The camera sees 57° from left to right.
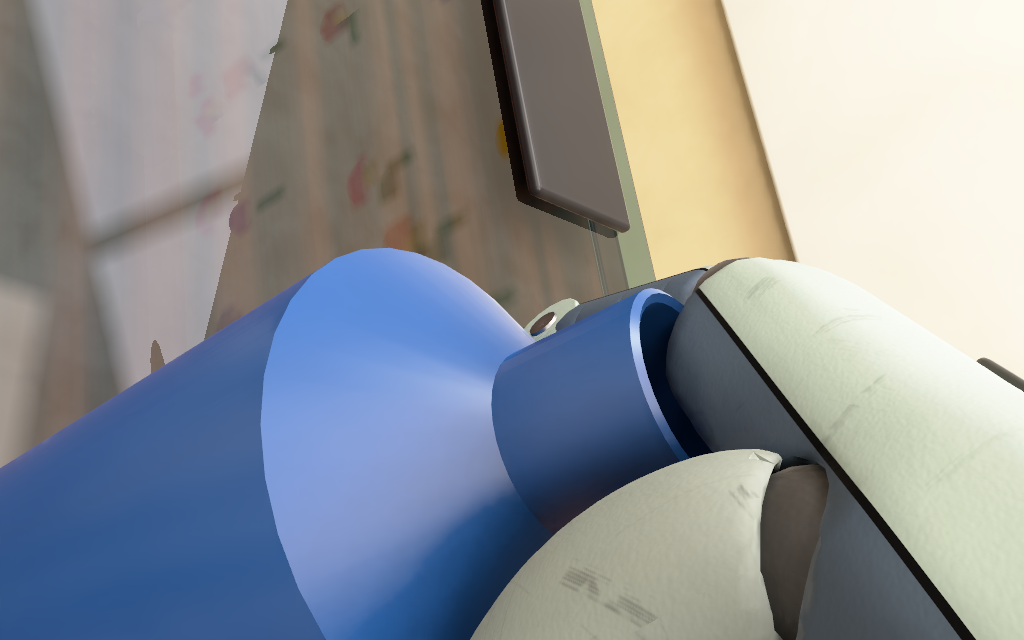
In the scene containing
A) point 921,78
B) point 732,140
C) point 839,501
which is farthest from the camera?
point 732,140

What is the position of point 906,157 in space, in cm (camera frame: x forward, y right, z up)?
(150.2, 63.0, 25.9)

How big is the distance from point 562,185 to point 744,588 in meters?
0.67

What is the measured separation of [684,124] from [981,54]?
21.66 inches

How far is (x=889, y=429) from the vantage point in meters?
0.08

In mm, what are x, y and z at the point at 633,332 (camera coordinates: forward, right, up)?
(104, 13, -1)

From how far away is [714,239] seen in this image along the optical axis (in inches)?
69.22

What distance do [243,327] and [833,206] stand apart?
156.6 centimetres

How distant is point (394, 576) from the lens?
0.336 ft

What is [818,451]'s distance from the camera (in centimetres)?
8.1

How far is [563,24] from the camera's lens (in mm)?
831

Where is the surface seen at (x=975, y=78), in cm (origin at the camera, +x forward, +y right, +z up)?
(145.3, 71.6, 37.3)

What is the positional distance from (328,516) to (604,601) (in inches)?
1.37

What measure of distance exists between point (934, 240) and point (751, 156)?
396 mm

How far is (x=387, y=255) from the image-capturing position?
5.21 inches

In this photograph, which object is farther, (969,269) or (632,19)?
(632,19)

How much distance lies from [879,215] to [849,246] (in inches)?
2.63

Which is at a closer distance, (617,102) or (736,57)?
(736,57)

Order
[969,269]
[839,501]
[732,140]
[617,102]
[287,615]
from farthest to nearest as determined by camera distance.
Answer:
[617,102]
[732,140]
[969,269]
[287,615]
[839,501]

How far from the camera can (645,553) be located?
0.262 ft

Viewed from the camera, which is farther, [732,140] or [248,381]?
[732,140]

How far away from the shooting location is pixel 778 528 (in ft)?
0.26

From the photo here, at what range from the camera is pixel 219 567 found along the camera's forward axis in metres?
0.10
